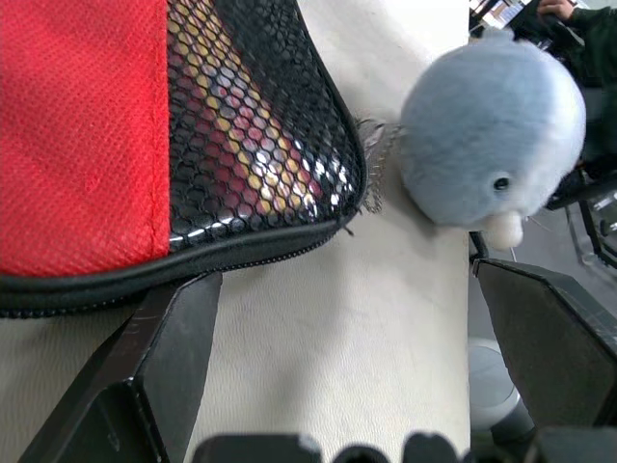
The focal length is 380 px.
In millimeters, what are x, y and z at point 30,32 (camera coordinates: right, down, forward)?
(-66, -47, 88)

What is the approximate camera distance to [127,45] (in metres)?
0.098

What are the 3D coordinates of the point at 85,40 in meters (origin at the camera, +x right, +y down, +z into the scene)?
(-0.056, -0.048, 0.093)

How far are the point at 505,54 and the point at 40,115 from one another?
0.146m

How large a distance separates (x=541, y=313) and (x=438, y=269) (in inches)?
3.80

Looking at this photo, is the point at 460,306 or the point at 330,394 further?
the point at 460,306

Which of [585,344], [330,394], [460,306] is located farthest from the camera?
[460,306]

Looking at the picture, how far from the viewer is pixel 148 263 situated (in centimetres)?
7.5

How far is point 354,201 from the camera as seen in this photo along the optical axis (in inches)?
5.02

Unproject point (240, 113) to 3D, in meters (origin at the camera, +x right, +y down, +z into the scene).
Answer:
(-0.020, -0.035, 0.111)

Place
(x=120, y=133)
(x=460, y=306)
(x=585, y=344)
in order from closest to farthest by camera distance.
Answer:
(x=585, y=344), (x=120, y=133), (x=460, y=306)

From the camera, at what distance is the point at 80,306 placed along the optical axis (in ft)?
0.256

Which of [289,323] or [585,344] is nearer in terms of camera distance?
[585,344]

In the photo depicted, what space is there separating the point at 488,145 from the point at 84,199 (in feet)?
0.424

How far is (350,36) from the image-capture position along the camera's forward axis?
0.237 metres

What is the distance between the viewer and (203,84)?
10.8 centimetres

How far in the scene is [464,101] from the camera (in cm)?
14.0

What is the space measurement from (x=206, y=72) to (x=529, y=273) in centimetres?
10.1

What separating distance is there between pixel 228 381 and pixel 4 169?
0.237 feet

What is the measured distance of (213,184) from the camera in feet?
0.306

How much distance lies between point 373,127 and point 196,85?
3.95 inches

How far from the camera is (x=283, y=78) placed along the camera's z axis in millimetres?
133
